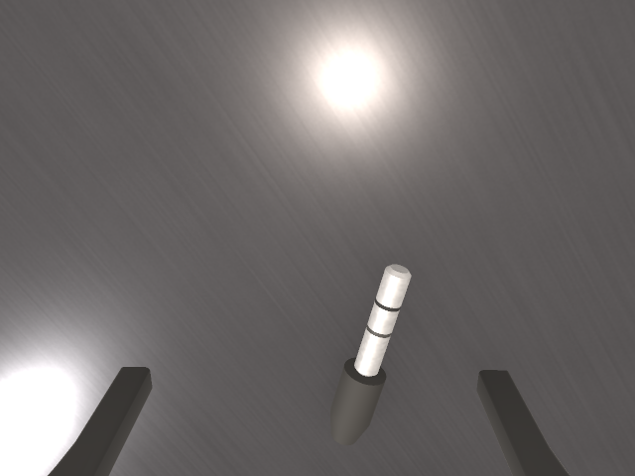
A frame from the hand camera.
Guess how far the plug at pixel (x=366, y=368) is from the lens. Answer in m. A rough figure will do. Tell me briefly.
Answer: Roughly 0.13 m from the viewpoint.
is the camera less than 0.05 m away from pixel (x=8, y=131)
Answer yes or no.
Answer: No
Is pixel (x=263, y=467) less than 0.097 m out from the lens? Answer yes or no.
Answer: No
Work out how far pixel (x=467, y=228) is from the camera's viewpoint. Answer in m. A rough figure will do. Tell me briefly.
Answer: Approximately 0.12 m.
